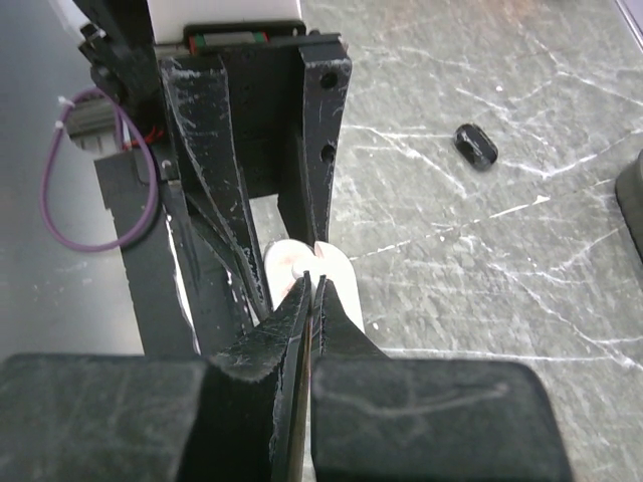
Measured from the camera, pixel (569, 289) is 513 millimetres away.
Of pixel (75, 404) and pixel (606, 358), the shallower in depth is pixel (75, 404).
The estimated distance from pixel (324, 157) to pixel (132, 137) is 382 millimetres.
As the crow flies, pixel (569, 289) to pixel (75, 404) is 589 millimetres.
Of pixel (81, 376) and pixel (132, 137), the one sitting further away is pixel (132, 137).
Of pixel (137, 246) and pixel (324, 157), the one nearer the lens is pixel (324, 157).
